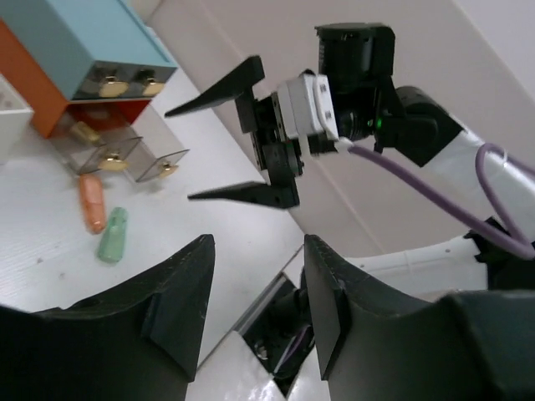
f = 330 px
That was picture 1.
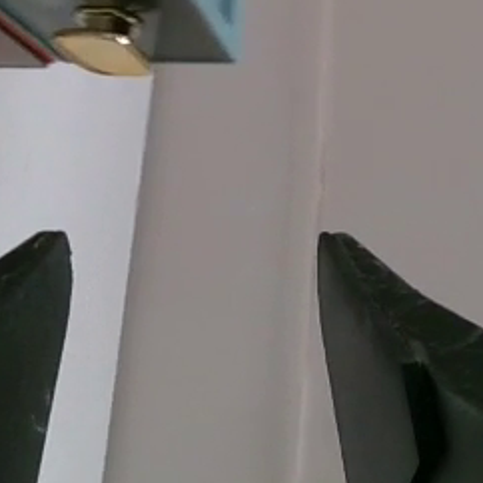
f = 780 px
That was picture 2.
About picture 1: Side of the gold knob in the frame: left.
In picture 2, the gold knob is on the left.
